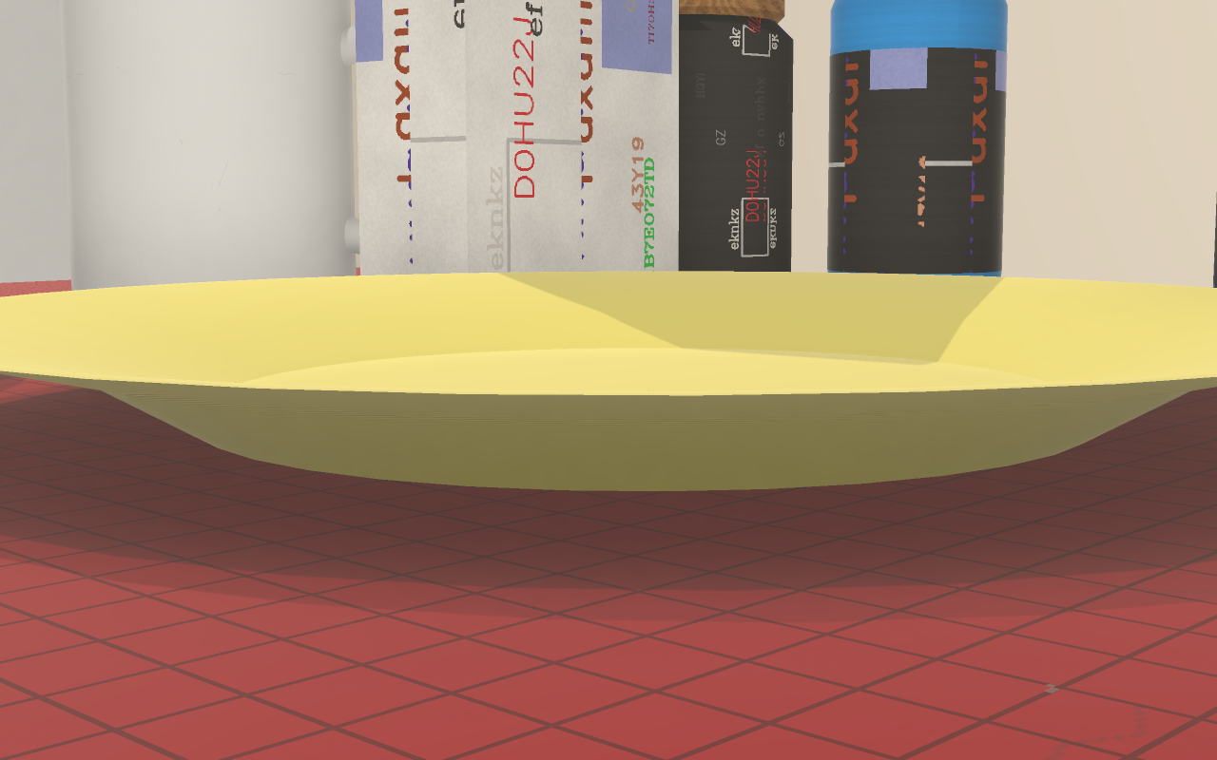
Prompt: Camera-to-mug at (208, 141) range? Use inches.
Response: 16.8

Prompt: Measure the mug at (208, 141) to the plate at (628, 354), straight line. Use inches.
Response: 6.8

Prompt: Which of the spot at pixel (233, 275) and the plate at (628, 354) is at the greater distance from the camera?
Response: spot at pixel (233, 275)

